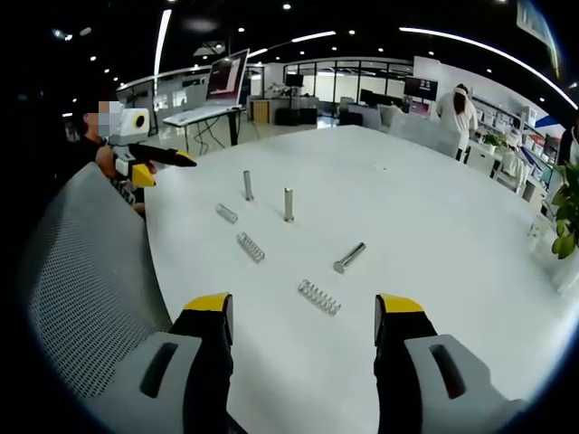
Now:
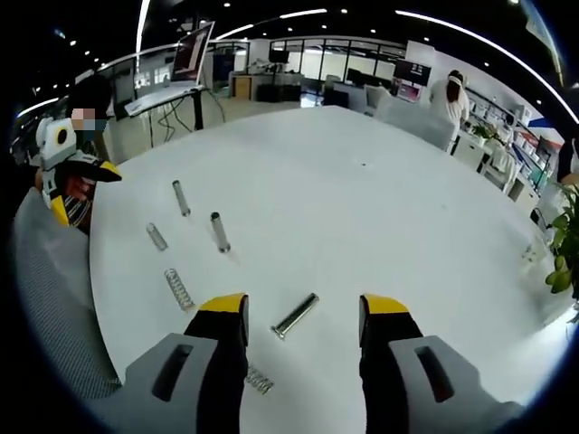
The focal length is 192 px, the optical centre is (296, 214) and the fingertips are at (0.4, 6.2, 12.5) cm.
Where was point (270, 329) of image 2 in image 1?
[332, 267]
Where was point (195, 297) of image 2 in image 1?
[267, 251]
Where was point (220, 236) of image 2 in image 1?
[288, 208]
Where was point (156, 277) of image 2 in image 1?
[228, 240]
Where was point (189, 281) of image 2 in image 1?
[260, 241]
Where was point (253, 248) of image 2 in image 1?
[310, 220]
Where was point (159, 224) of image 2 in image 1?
[227, 205]
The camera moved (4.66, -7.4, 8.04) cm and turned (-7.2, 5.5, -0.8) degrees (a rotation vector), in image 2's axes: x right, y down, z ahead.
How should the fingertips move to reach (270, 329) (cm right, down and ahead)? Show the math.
Same point in image 1: (332, 267)
Lens distortion: too large to triangulate
Depth by eye ~ 16.1 cm
Right of the camera ~ -2.6 cm
Down from the camera ~ 11.2 cm
Offset = (right, down, depth) - fingertips = (-2.6, 11.2, 16.1) - (0.4, 6.2, 12.5) = (-3.0, 5.0, 3.6) cm
Between the fingers? no
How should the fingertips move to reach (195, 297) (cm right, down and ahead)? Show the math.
Same point in image 1: (267, 251)
Lens distortion: too large to triangulate
Depth by eye ~ 17.5 cm
Right of the camera ~ -11.0 cm
Down from the camera ~ 9.1 cm
Offset = (right, down, depth) - fingertips = (-11.0, 9.1, 17.5) - (0.4, 6.2, 12.5) = (-11.4, 2.9, 5.0) cm
Between the fingers? no
